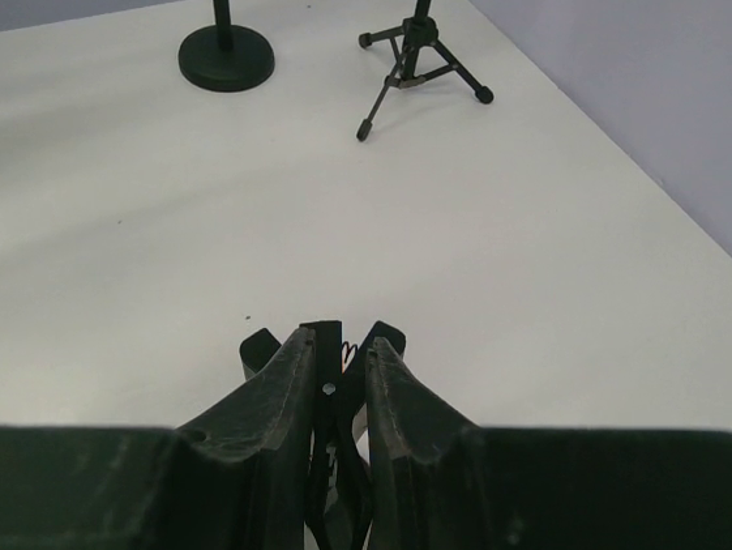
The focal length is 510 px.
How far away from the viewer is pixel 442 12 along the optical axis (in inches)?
27.73

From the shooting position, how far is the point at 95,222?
45.3cm

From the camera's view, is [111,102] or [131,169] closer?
[131,169]

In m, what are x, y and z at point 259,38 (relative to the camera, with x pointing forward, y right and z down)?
(0.606, -0.128, -0.281)

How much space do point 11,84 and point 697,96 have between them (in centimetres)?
70.4

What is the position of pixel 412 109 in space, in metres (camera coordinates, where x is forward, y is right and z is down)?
(0.589, 0.053, -0.189)

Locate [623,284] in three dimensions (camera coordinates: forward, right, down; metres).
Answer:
(0.487, 0.242, 0.009)

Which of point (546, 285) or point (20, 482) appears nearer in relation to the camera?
point (20, 482)

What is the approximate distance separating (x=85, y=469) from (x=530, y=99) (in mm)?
668

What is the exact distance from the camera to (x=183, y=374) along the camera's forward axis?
0.388m

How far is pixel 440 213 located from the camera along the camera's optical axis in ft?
1.668

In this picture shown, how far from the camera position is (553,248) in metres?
0.501

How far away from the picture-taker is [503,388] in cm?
41.4

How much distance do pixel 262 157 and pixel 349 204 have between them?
104 millimetres

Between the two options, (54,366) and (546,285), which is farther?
(546,285)

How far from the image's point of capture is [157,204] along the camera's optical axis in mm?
472

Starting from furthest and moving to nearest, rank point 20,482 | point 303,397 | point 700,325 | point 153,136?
point 153,136 > point 700,325 > point 303,397 > point 20,482

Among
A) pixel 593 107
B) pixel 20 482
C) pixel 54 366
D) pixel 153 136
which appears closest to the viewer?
pixel 20 482

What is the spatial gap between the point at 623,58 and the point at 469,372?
0.394 metres

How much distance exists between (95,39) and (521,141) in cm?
50.8

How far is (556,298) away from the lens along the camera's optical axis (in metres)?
0.469

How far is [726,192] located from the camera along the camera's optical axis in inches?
20.12

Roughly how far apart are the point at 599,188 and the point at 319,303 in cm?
33.4
